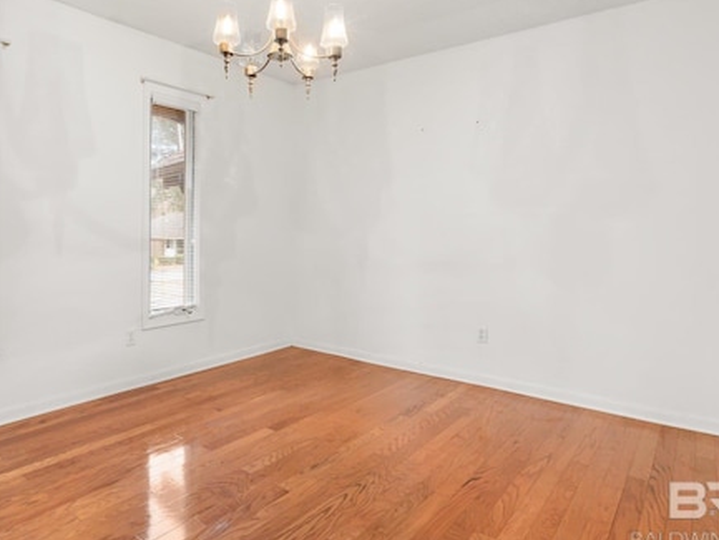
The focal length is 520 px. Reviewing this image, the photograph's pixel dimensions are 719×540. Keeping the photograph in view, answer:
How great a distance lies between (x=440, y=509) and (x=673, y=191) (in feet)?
8.49

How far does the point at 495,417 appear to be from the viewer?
12.1ft

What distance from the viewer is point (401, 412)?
3.70 m

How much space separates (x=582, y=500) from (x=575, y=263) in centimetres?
185

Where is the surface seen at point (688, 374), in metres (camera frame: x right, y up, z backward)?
(2.10, -0.66, -3.65)

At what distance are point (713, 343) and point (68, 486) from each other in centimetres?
385

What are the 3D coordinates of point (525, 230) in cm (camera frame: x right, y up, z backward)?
(128, 32, -418)

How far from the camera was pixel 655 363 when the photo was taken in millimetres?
3748

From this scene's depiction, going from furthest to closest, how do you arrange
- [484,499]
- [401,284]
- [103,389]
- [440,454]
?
[401,284] > [103,389] > [440,454] > [484,499]

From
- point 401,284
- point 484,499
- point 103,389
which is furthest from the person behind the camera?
point 401,284

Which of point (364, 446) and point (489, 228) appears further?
point (489, 228)

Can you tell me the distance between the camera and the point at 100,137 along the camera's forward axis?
11.8 ft

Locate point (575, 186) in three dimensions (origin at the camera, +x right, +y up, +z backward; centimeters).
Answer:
(157, 62, -395)

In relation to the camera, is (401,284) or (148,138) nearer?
(148,138)

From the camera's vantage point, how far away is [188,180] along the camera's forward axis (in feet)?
14.2

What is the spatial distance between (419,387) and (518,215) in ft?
5.20

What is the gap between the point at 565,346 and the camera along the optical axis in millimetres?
4070

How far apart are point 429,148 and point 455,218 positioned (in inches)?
26.5

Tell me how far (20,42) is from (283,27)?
2.20 metres

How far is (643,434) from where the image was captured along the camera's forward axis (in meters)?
3.52

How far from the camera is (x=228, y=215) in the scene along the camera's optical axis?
4.70 m

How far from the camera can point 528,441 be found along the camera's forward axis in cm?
332

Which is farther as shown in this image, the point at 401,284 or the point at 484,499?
the point at 401,284
